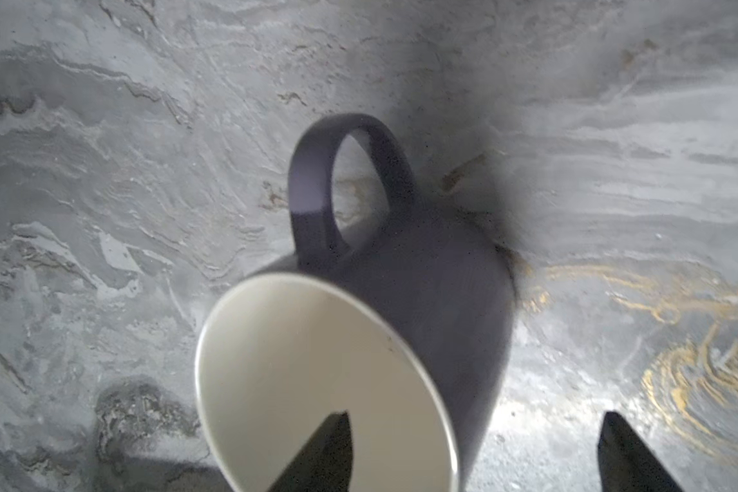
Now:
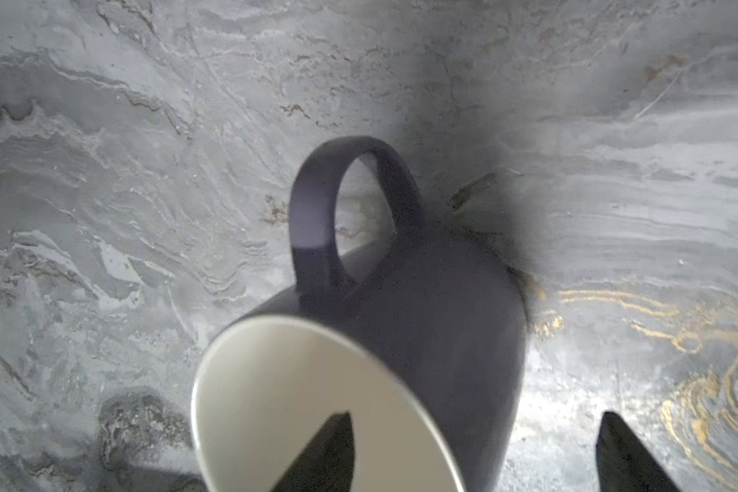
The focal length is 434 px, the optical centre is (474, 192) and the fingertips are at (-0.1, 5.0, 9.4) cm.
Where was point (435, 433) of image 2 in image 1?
[430, 388]
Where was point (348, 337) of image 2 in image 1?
[349, 293]
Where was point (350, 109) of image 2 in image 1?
[345, 96]
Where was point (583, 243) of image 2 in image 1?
[567, 220]
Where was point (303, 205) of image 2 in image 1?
[301, 176]
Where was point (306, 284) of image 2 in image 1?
[304, 246]
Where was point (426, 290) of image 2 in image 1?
[417, 256]
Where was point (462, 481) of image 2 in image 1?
[454, 440]
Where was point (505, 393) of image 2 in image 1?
[494, 366]
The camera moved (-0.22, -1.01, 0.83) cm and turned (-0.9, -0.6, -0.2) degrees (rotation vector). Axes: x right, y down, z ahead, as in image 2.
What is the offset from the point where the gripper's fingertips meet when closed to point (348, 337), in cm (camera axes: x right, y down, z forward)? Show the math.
In image 1: (349, 293)
Lens distortion: small
With the camera's turn undone = (349, 293) rotated by (0.9, 0.6, 0.2) degrees = (354, 285)
Parallax in y = 285 - 337 = -52 px
Pixels from centre = 285 - 192 = 93 px
Depth = (focal length * move down - pixels from centre * move ahead) / parallax = (434 * (-1.01) - 93 * 0.83) / (-52) = (-438.34 - 77.19) / (-52) = -515.53 / (-52) = 9.9 cm
Right of the camera ≈ -2.9 cm
Down from the camera ≈ 3.1 cm
Offset = (right, down, depth) - fingertips = (-2.9, 3.1, 9.9) - (-0.1, 5.0, 9.4) = (-2.8, -1.9, 0.5) cm
Between the fingers? maybe
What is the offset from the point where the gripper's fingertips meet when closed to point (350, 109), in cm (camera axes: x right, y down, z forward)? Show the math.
In image 1: (345, 96)
Lens distortion: small
With the camera's turn undone = (345, 96) rotated by (0.9, 0.6, 0.2) degrees = (350, 89)
Parallax in y = 89 - 109 = -20 px
Pixels from centre = 89 - 192 = -103 px
Depth = (focal length * move down - pixels from centre * move ahead) / parallax = (434 * (-1.01) - (-103) * 0.83) / (-20) = (-438.34 - (-85.49)) / (-20) = -352.85 / (-20) = 17.6 cm
Right of the camera ≈ -5.0 cm
Down from the camera ≈ -3.2 cm
Offset = (right, down, depth) - fingertips = (-5.0, -3.2, 17.6) - (-0.1, 5.0, 9.4) = (-4.9, -8.2, 8.2) cm
Between the fingers? no
